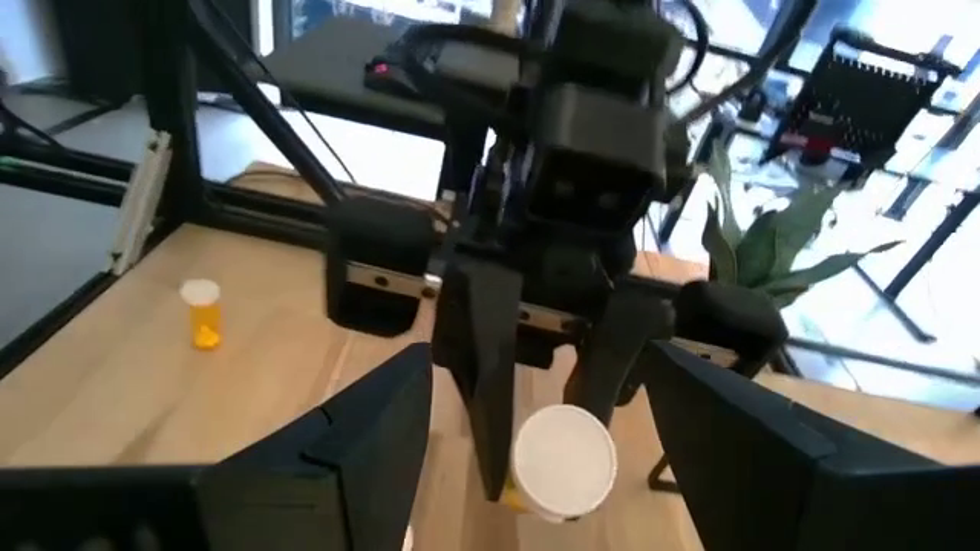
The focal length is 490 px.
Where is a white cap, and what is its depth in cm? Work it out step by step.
Location: (562, 461)
Edges: (538, 410), (588, 512)
Size in pixels = √((588 - 538)² + (512 - 410)²) = 114 px
Real size ≈ 2.8 cm
Distance from the camera = focal length · real size / size in pixels = 490 · 2.8 / 114 = 12.0 cm
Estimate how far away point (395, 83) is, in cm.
89.4
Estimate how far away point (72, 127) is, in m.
2.162
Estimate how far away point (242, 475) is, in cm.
4.0
